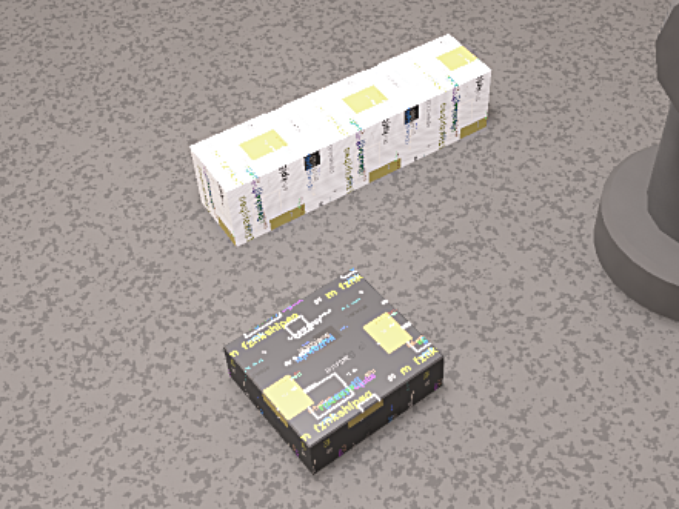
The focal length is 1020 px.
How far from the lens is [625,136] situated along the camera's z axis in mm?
630

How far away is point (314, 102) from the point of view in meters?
0.591

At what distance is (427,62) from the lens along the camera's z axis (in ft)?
2.006

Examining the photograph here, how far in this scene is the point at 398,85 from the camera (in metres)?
0.598

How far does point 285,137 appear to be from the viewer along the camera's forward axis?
1.878ft

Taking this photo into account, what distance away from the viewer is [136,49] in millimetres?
706

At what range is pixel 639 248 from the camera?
0.523 m

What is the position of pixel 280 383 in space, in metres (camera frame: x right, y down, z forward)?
(-0.028, 0.062, 0.488)

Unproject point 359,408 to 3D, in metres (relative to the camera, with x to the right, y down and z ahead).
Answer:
(0.009, 0.072, 0.477)

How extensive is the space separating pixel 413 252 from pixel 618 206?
0.116 metres

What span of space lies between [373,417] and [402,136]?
187 millimetres

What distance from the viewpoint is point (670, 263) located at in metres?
0.516

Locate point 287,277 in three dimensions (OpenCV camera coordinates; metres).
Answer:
(-0.029, 0.013, 0.566)

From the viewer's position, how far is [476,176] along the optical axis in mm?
612
